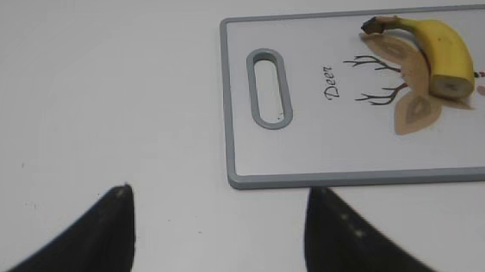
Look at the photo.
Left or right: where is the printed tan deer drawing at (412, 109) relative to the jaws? Looks like right.
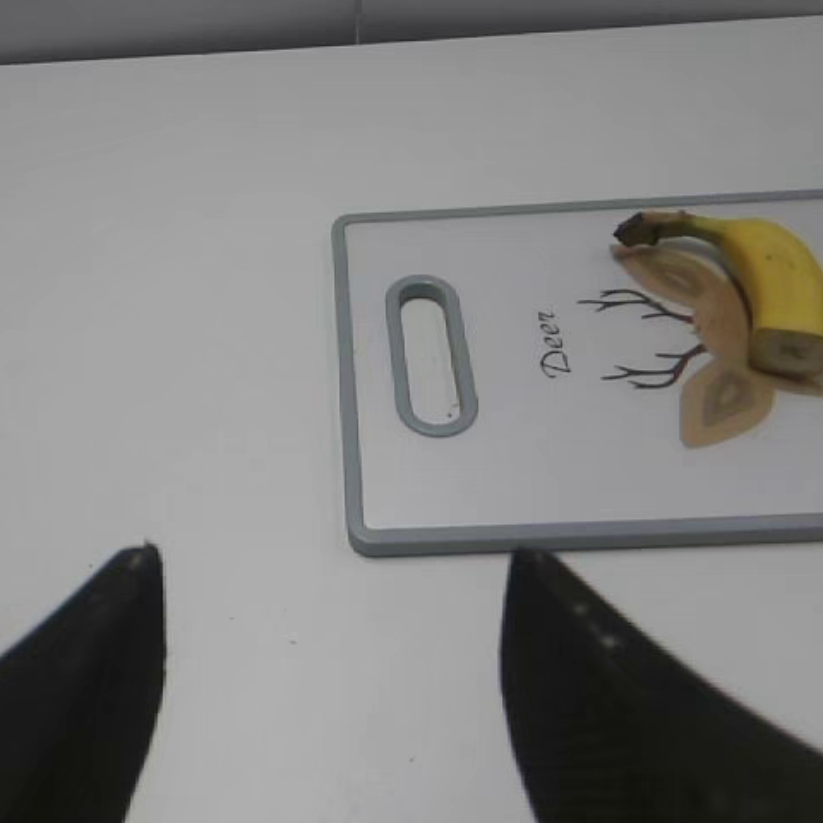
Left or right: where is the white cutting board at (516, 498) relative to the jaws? Looks like right.
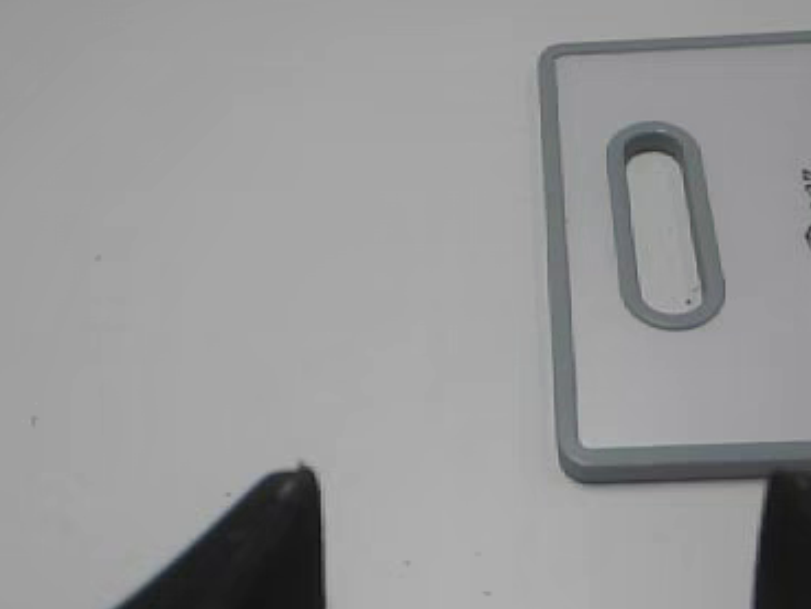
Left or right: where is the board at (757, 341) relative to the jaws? Looks like right.
